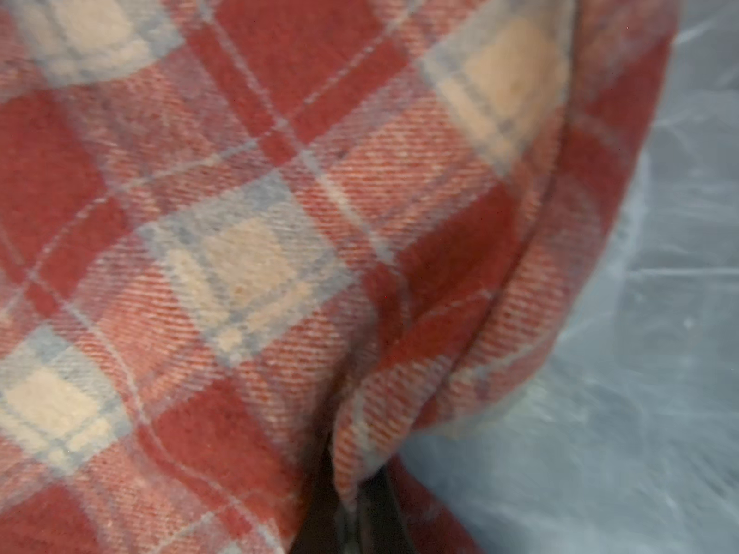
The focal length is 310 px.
What's the camera depth reading for the point at 687,159 (inches)? 3.7
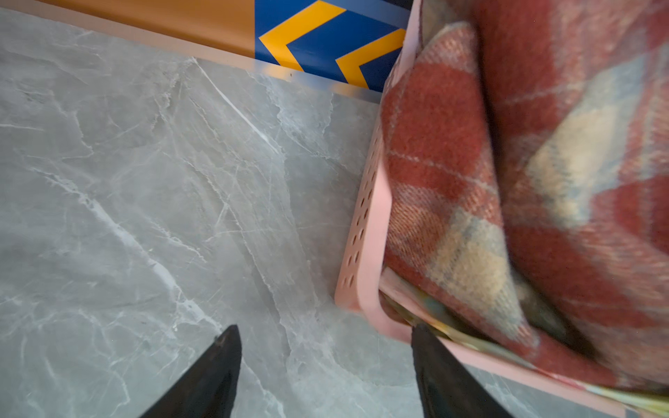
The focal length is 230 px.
What's the camera depth reading for the point at 178,365 (inches)? 5.5
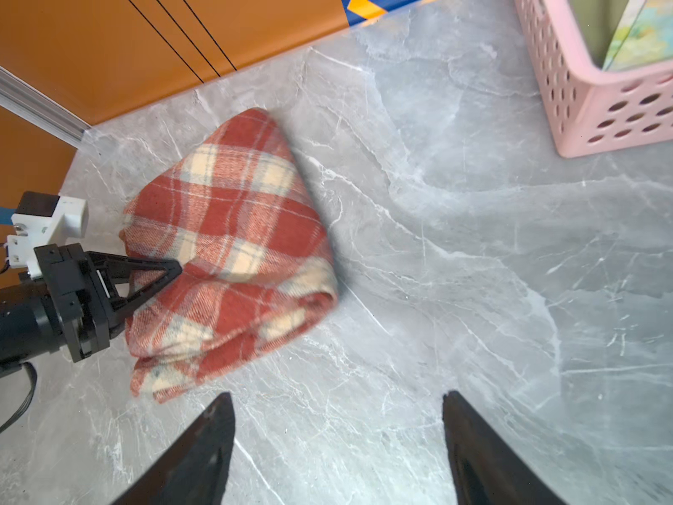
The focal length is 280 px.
What's the camera depth reading for the point at 205,67 (inches)? 18.5
